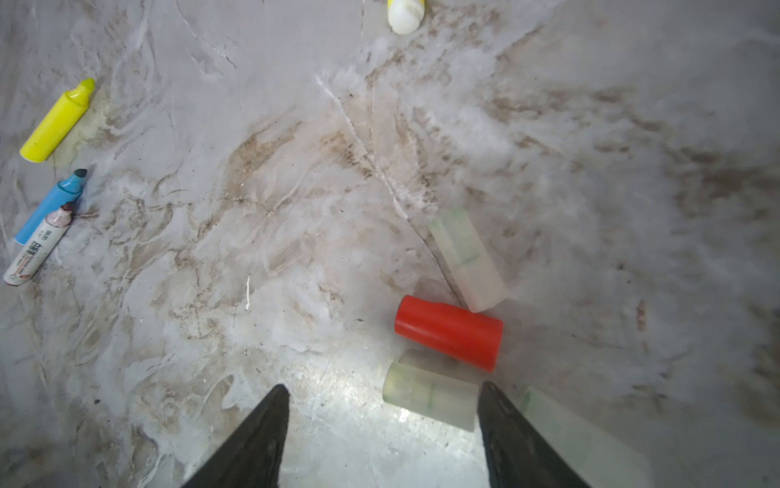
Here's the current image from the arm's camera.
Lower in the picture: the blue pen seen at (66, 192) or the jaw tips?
In the picture, the jaw tips appear lower than the blue pen seen at (66, 192).
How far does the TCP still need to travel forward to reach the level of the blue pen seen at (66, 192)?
16.3 cm forward.
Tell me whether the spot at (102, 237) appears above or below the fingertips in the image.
In the image, the spot at (102, 237) is above the fingertips.
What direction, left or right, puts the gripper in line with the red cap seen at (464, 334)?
Right.
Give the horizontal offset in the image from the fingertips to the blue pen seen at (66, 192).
Best guess: 26.4 cm left.
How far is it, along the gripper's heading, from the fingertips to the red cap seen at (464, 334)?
Around 1.1 cm forward.
